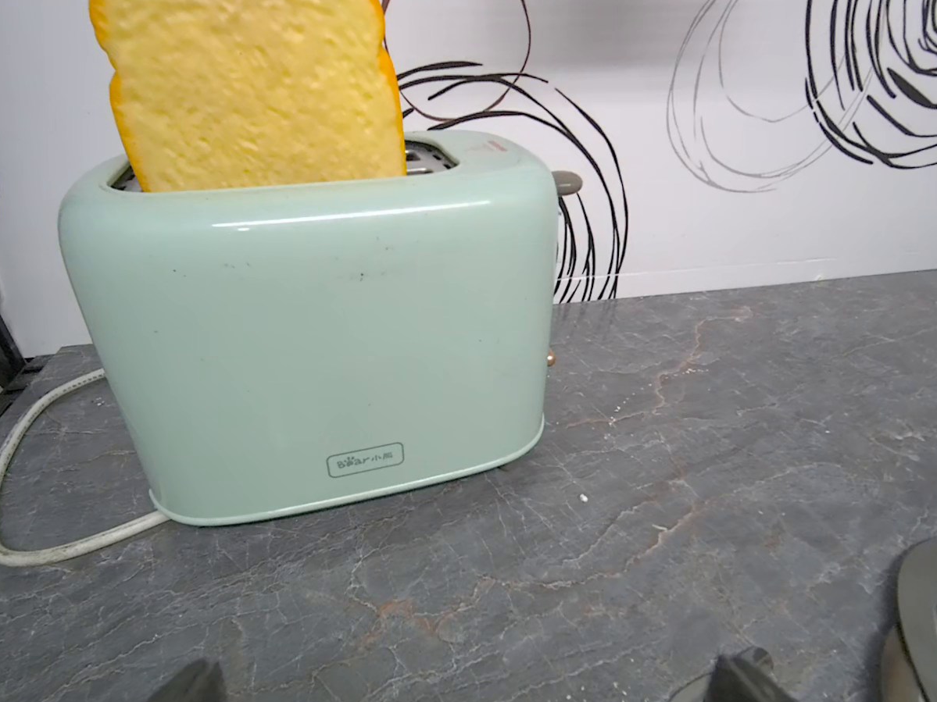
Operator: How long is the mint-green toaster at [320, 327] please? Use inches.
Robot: Best guess, 8.1 inches.
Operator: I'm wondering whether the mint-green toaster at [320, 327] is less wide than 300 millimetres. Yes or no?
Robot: yes
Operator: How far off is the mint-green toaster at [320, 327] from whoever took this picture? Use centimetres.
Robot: Approximately 22.6 centimetres.
